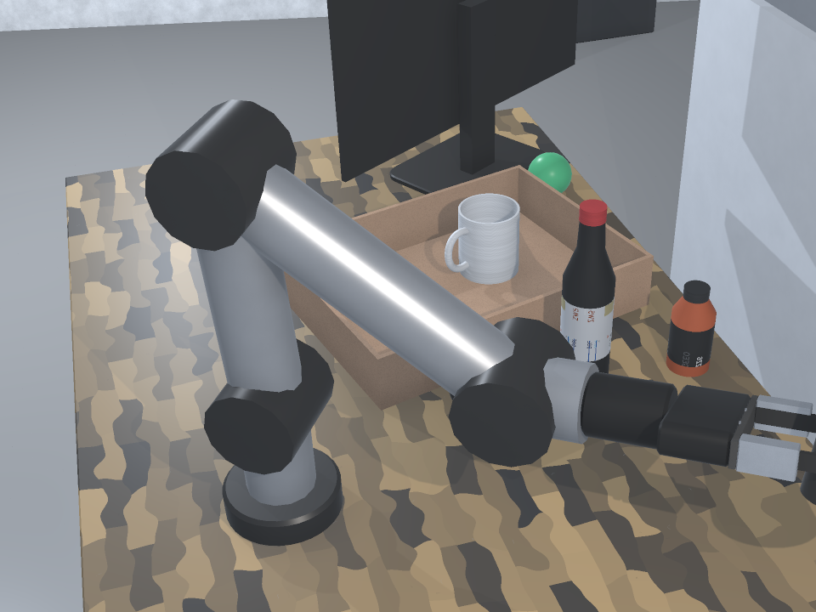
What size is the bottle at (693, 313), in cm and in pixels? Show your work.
Real size ≈ 11.8 cm
Edges: (686, 375), (698, 281)
Apparent size = √((698 - 686)² + (375 - 281)²) = 95 px
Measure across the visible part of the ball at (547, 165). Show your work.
Real size ≈ 6.2 cm
Edges: (535, 157), (570, 180)
Apparent size = √((570 - 535)² + (180 - 157)²) = 42 px
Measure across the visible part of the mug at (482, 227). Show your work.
Real size ≈ 12.4 cm
Edges: (481, 283), (483, 194)
Apparent size = √((483 - 481)² + (283 - 194)²) = 89 px
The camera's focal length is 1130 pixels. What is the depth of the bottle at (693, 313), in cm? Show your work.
Depth = focal length × real size / apparent size = 1130 × 11.8 / 95 = 140.4 cm
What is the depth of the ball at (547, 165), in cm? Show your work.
Depth = focal length × real size / apparent size = 1130 × 6.2 / 42 = 166.8 cm
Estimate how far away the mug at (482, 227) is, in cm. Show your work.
Depth = focal length × real size / apparent size = 1130 × 12.4 / 89 = 157.4 cm
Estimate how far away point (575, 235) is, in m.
1.572
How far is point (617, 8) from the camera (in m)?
3.990
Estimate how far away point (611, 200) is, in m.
3.093
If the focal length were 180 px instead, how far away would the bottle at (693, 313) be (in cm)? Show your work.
Depth = focal length × real size / apparent size = 180 × 11.8 / 95 = 22.4 cm
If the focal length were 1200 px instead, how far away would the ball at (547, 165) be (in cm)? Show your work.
Depth = focal length × real size / apparent size = 1200 × 6.2 / 42 = 177.1 cm
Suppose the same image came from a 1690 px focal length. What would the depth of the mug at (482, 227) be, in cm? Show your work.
Depth = focal length × real size / apparent size = 1690 × 12.4 / 89 = 235.5 cm
